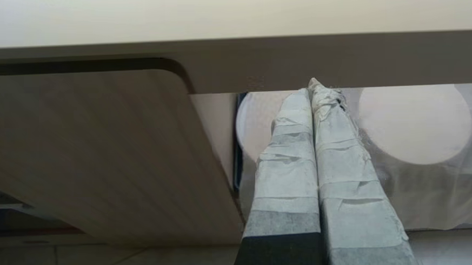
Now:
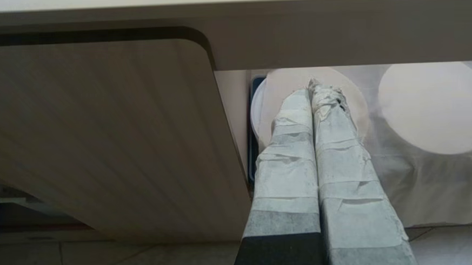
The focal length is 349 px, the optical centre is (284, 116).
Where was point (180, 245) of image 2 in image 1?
[172, 249]
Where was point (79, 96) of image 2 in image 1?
[68, 117]
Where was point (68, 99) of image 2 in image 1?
[58, 119]
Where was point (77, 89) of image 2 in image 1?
[66, 111]
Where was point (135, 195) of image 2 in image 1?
[126, 203]
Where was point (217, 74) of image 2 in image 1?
[194, 97]
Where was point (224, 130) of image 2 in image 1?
[205, 146]
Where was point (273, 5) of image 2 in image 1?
[239, 42]
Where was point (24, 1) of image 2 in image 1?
[15, 39]
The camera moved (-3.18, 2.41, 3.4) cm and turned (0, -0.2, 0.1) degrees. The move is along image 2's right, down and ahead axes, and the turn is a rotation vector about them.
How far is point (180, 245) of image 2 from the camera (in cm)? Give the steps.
In image 1: (172, 249)
Lens distortion: small
Corrected for the turn = (172, 249) rotated by (0, 0.2, -0.1) degrees = (174, 249)
Disparity in x = 174 - 180 = -6 px, too small to triangulate
Depth by eye ~ 105.1 cm
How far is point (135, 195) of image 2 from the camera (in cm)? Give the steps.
In image 1: (126, 203)
Lens distortion: small
Corrected for the turn = (126, 203) rotated by (0, 0.2, -0.1) degrees = (128, 203)
Disparity in y = 203 - 195 = 8 px, too small to triangulate
Depth by eye ~ 66.8 cm
